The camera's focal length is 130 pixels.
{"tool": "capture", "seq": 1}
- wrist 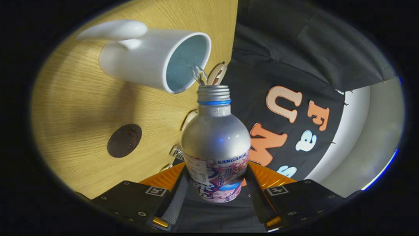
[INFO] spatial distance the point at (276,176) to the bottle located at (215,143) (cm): 7.2
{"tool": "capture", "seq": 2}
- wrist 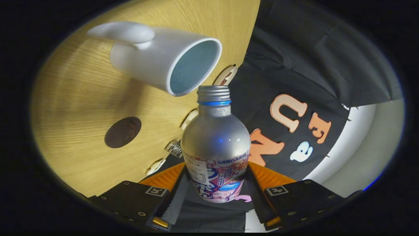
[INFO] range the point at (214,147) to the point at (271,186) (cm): 6.4
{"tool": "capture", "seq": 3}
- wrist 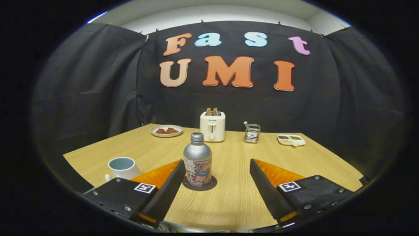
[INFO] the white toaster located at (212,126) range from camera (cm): 69.1
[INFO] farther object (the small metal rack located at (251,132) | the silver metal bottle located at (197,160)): small metal rack
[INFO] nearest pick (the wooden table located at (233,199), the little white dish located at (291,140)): wooden table
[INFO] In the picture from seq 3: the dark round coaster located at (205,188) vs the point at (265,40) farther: point at (265,40)
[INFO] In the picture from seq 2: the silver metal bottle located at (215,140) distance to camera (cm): 9.8
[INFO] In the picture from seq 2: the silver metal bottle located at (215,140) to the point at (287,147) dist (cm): 90.5
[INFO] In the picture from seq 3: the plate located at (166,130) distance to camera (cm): 86.0
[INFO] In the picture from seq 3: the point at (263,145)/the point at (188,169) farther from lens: point at (263,145)
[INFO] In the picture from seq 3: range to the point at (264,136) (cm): 80.2
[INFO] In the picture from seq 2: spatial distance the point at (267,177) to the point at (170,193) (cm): 8.9
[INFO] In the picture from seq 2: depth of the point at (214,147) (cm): 9.7
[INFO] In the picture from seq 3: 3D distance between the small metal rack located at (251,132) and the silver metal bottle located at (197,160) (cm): 49.9
